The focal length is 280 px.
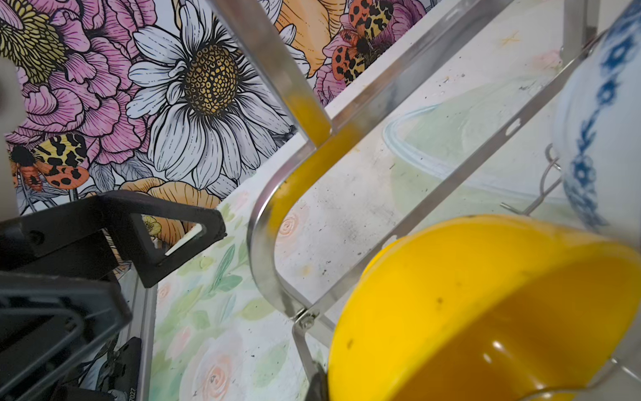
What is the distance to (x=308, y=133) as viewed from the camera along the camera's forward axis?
0.417ft

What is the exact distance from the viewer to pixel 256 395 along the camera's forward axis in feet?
0.799

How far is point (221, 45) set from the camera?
1.574 feet

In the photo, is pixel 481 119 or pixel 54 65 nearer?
pixel 481 119

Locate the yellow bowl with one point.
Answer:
(467,310)

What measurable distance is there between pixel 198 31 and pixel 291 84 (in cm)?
43.0

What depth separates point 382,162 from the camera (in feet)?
1.101

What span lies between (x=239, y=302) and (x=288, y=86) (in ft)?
0.909

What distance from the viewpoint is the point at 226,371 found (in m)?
0.280

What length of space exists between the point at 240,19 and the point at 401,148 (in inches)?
10.18

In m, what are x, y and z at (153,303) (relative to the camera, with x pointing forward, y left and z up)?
(0.441, 0.256, -0.150)

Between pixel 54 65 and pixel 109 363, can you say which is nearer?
pixel 109 363

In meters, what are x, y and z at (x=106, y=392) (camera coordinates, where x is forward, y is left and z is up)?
(0.319, 0.242, -0.204)

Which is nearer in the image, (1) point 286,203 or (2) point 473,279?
(2) point 473,279

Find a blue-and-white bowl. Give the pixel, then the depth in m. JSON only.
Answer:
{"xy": [624, 114], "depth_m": 0.080}

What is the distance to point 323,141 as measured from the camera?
130 mm

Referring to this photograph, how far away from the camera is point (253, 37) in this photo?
4.21 inches

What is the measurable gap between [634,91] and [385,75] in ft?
0.276

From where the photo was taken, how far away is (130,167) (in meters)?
0.507
